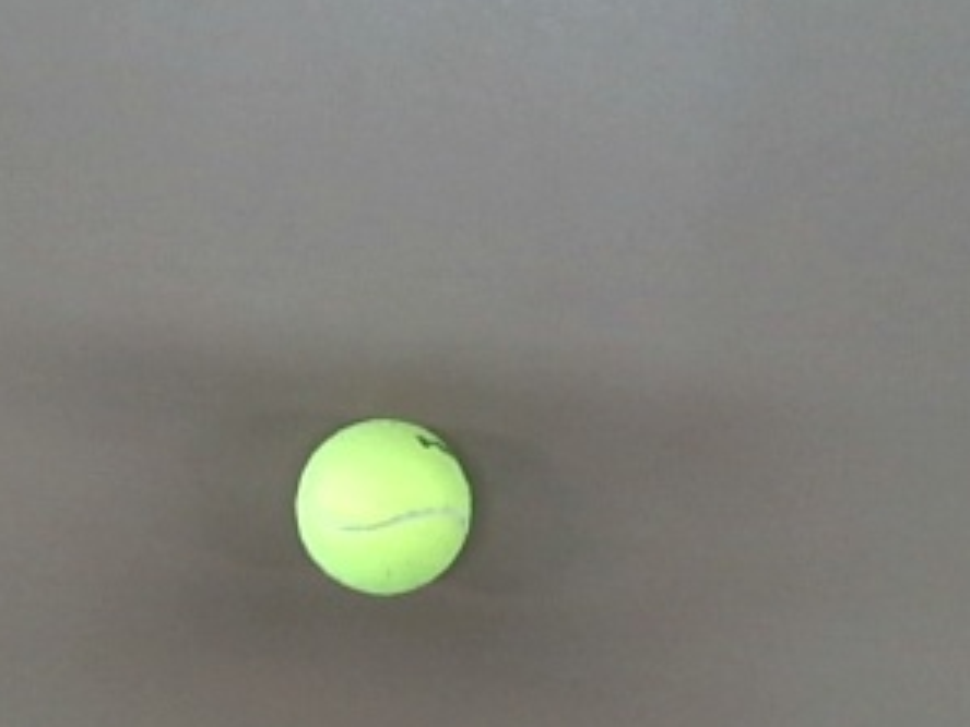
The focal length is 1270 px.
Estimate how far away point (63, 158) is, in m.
0.49
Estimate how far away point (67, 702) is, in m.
0.55
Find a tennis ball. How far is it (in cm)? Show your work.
Position in the image: (385, 512)
Opposite edges: (293, 509), (473, 509)
Size in the image = 473 − 293 = 180 px
Actual size ≈ 6.8 cm
Distance = focal length × actual size / size in the image = 1270 × 6.8 / 180 = 48.0 cm
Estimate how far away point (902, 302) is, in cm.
48.0
